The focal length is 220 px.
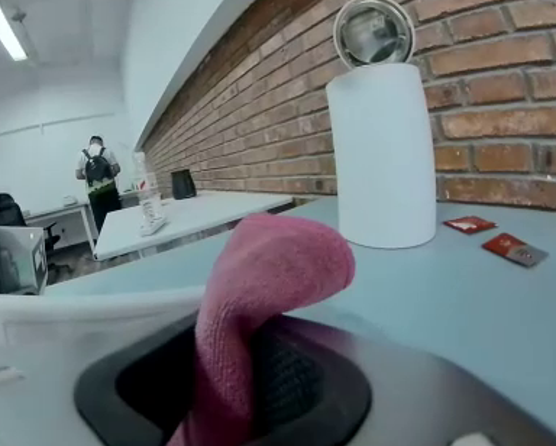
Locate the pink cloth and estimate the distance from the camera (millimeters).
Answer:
(259,272), 93 millimeters

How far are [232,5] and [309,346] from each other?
34.53 inches

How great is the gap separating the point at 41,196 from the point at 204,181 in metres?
3.107

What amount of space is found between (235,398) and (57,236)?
3.049 meters

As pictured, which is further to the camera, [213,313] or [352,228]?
[352,228]

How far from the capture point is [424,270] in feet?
0.693

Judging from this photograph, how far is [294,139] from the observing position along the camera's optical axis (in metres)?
0.652

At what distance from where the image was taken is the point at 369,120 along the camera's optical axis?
0.761 ft

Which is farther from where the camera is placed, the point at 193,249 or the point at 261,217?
the point at 193,249

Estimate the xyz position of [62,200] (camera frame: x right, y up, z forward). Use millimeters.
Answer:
(-3170, 275, 2283)

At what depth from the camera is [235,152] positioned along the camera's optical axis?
0.929 m

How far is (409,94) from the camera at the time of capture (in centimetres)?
21.4

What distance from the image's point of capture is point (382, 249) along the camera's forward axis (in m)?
0.267

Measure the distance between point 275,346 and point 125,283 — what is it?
0.832 ft

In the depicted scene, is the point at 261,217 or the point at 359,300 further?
the point at 359,300

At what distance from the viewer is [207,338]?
0.080 meters

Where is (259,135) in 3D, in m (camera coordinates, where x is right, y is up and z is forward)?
(-0.059, 0.322, 0.768)

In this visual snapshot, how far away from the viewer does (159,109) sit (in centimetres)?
140.6
